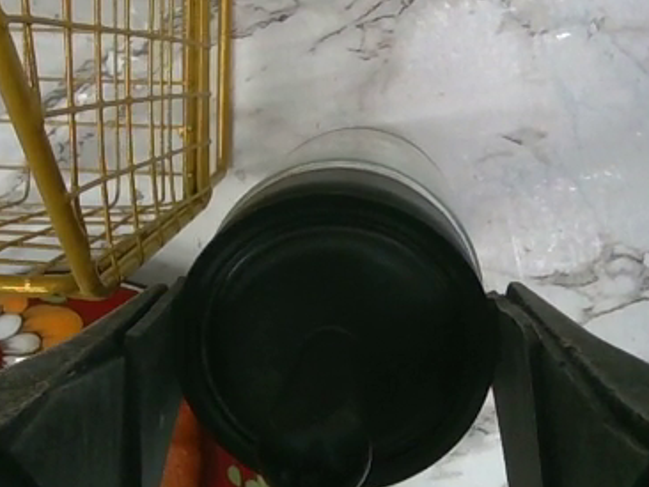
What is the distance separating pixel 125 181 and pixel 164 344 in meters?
0.120

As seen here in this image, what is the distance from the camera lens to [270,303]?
0.131 m

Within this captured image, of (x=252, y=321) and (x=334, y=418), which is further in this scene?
(x=252, y=321)

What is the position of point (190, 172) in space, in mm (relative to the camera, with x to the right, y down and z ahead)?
(-37, -20, 194)

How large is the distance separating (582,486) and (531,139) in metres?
0.152

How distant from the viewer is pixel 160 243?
6.22 inches

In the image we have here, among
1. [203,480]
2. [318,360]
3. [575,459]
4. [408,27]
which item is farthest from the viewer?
[203,480]

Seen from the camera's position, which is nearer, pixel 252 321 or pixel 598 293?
pixel 252 321

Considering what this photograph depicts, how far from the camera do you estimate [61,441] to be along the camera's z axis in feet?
0.300

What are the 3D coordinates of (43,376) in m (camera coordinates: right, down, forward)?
(-0.038, 0.018, 0.098)

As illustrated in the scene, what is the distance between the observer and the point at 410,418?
13.4 centimetres

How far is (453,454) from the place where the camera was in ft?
0.844

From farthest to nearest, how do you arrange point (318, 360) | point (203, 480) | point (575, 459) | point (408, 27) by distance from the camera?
point (203, 480)
point (408, 27)
point (318, 360)
point (575, 459)

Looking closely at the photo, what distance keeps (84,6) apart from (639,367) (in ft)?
0.669

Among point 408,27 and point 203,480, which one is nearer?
point 408,27

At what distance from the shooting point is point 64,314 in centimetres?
24.3

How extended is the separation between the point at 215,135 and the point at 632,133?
13.8 cm

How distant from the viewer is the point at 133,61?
232 millimetres

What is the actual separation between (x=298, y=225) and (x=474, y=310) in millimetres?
36

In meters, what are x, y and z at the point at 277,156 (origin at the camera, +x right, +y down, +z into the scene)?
(-0.016, -0.029, 0.235)

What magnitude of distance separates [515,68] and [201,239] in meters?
0.121

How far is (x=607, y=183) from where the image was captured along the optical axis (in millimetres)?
227

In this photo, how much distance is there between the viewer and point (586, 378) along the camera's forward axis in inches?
3.63
